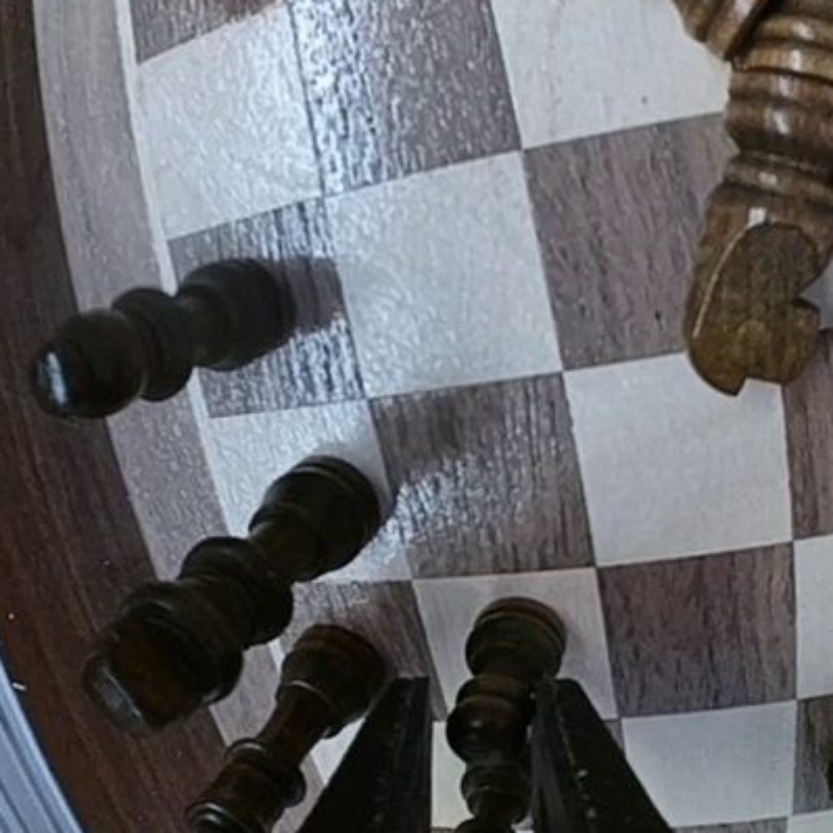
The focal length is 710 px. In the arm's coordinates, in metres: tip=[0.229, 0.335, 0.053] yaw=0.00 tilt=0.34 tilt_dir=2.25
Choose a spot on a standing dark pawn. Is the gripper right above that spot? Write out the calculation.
Standing dark pawn: at (506, 664)
Where the gripper would land: (481, 714)
Gap right in the picture ~ 0.002 m
Gap up in the picture ~ 0.006 m
Picture right, in the arm's axes = (cos(yaw), sin(yaw)) = (cos(0.00), sin(0.00)) = (1.000, 0.000)
Picture up, in the arm's axes = (-sin(yaw), cos(yaw)) = (0.000, 1.000)
Move = gap right * picture right + gap up * picture up = 0.002 * (1.000, 0.000) + 0.006 * (0.000, 1.000) = (0.002, 0.006) m
New position = tip + move = (0.229, 0.335) + (0.002, 0.006) = (0.231, 0.341) m
Distance to move = sqrt(0.002**2 + 0.006**2) = 0.006 m
Lined up (within 0.02 m)? 0.006 < 0.02, so yes
